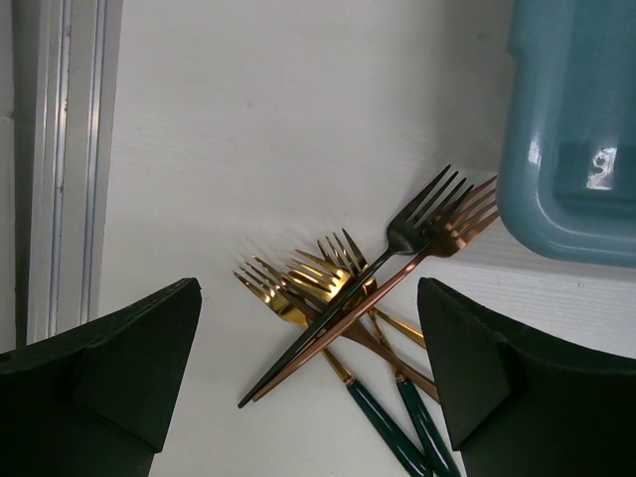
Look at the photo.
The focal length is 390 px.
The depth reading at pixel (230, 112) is 266 millimeters.
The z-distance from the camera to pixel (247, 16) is 259 millimeters.
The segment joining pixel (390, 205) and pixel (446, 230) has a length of 39 millimeters.
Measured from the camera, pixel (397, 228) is 251 millimeters away.
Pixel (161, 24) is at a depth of 269 millimeters.
